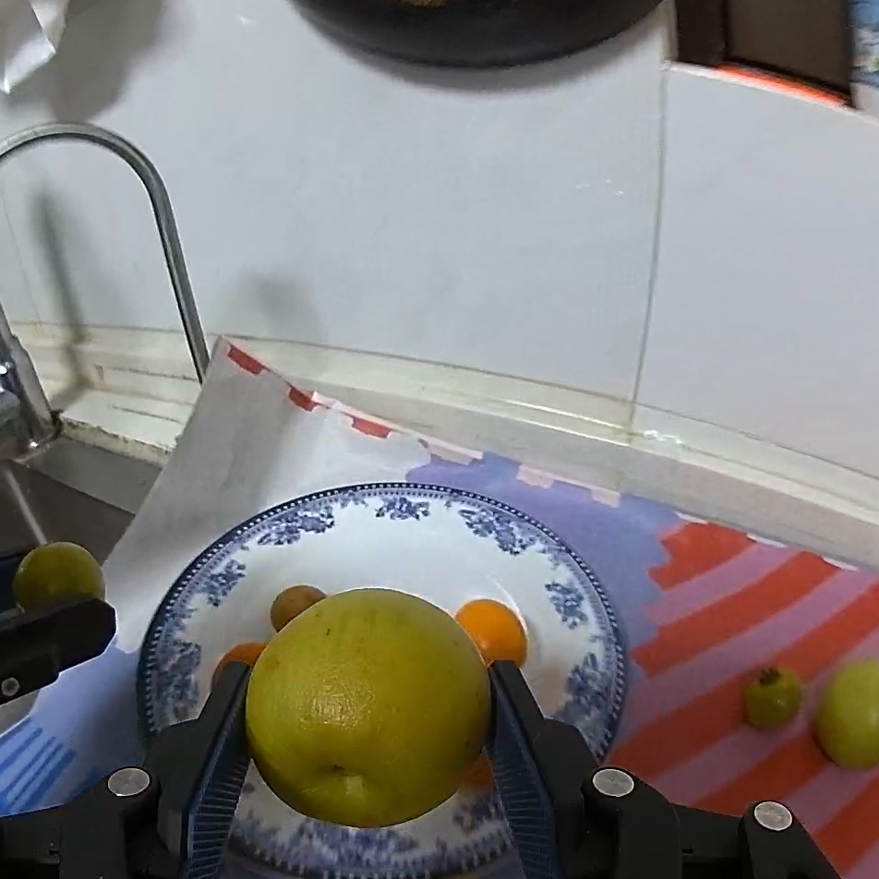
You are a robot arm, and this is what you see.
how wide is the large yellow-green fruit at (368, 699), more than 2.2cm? Yes
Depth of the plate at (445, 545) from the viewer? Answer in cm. 29.6cm
